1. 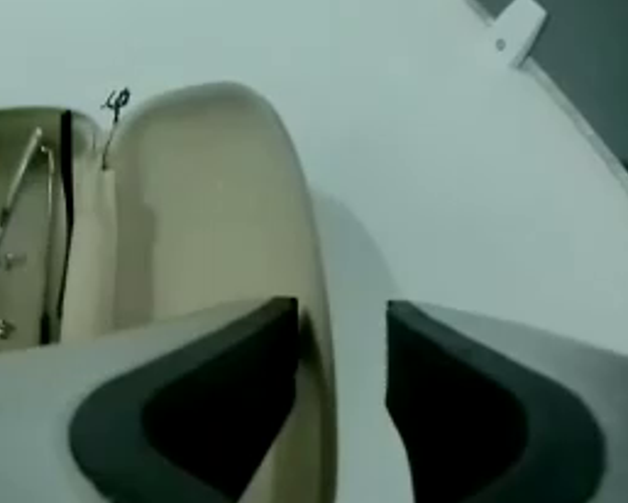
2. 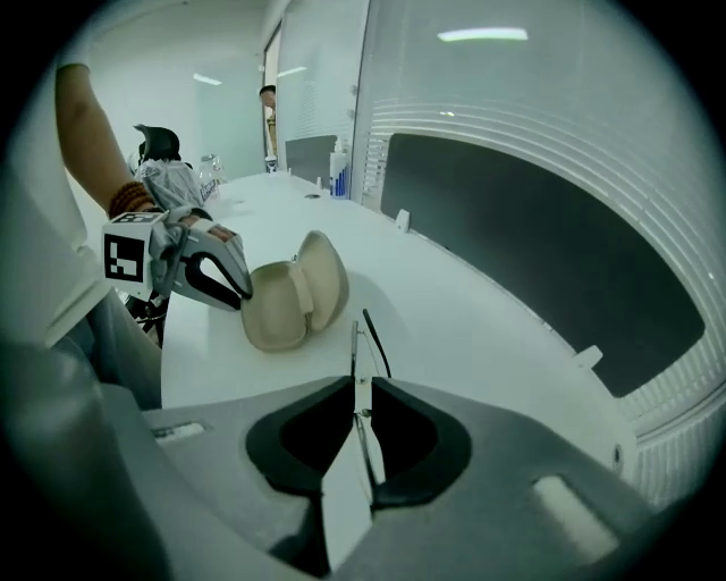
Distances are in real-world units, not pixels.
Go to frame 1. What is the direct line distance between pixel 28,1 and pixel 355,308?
Looks like 0.302 meters.

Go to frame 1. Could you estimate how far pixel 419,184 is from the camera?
Somewhere near 0.212 meters.

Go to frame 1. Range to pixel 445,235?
Roughly 0.203 meters.

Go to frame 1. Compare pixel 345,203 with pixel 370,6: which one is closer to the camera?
Pixel 345,203 is in front.

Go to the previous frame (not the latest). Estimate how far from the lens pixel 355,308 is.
Roughly 0.179 meters.

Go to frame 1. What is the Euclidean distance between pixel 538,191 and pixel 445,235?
Around 0.089 meters, point to point.

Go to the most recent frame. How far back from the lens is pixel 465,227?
It's 0.340 meters away.

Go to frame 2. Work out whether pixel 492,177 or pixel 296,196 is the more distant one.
Pixel 296,196.

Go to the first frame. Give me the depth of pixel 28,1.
Approximately 0.190 meters.

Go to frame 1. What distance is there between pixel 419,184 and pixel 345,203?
Just about 0.049 meters.

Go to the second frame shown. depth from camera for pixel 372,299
Close to 0.289 meters.

